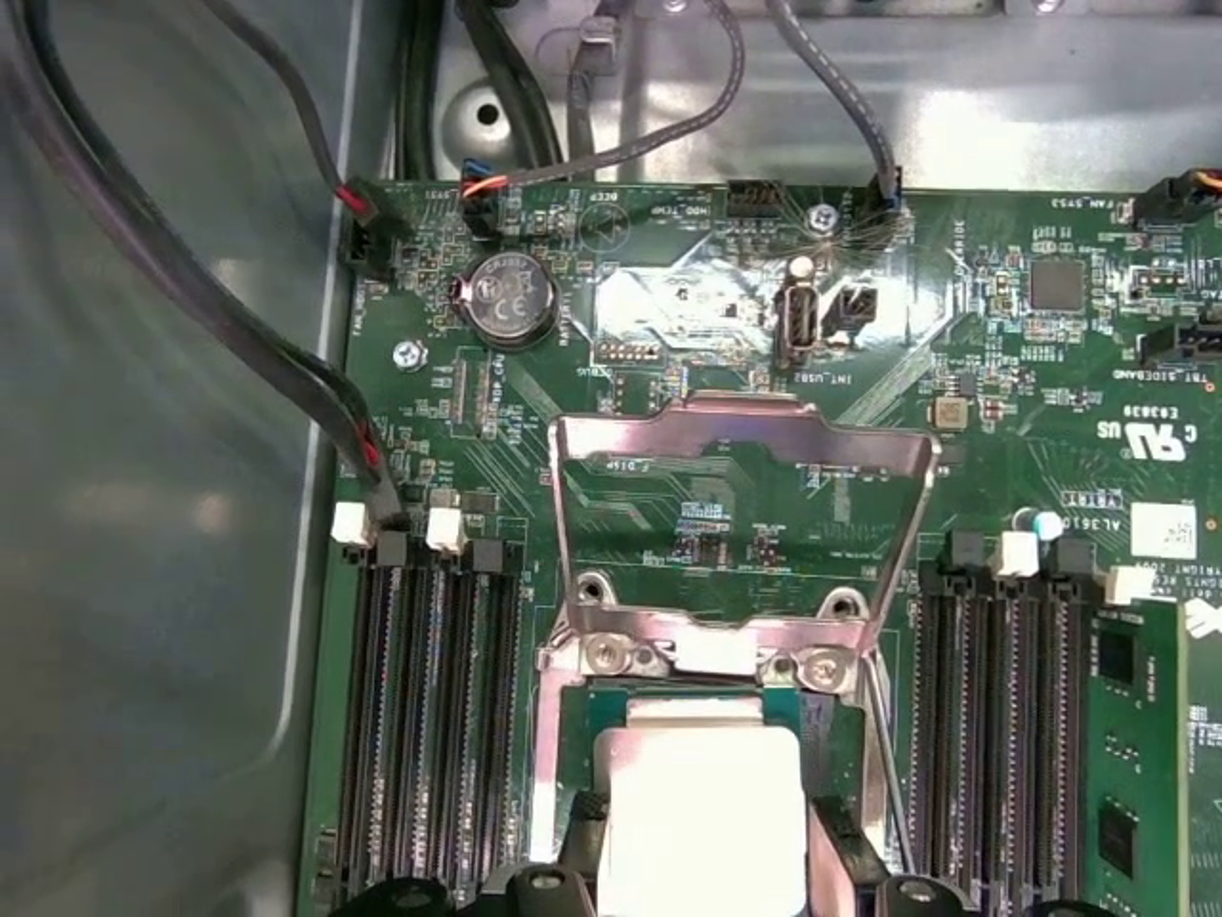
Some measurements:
### Say how far the chip located at <1058, 281> is from the green circuit board located at <1016, 304>. Answer in cm. Answer in a sentence.
As the crow flies, the chip located at <1058, 281> to the green circuit board located at <1016, 304> is 1.0 cm.

### What width must the gripper clear to close on the chip located at <1058, 281>? Answer in cm. Answer in a sentence.
The true width of the chip located at <1058, 281> is 1.1 cm.

